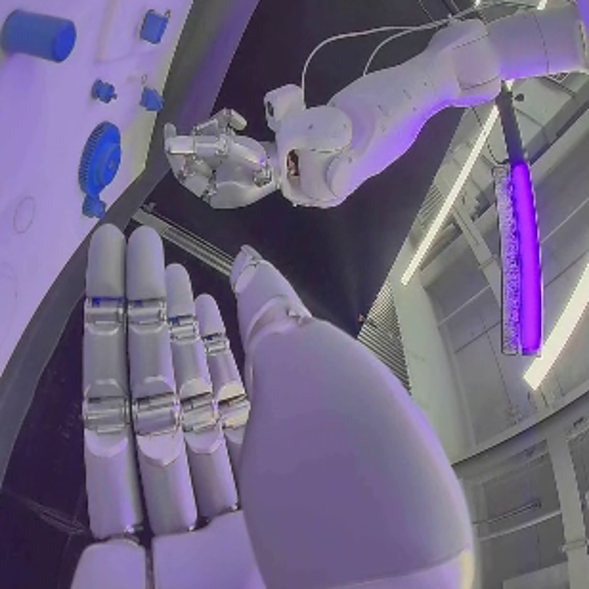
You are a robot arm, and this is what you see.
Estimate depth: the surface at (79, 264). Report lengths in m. 0.256 metres from the camera.
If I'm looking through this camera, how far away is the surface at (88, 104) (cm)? It's roughly 16.0 centimetres from the lens.
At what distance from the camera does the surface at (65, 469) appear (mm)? It's roughly 480 millimetres from the lens.
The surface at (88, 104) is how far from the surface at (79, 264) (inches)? About 6.6 inches apart.
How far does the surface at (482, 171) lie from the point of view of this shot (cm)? Maybe 270.7 centimetres.
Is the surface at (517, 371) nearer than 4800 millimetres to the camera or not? Yes.
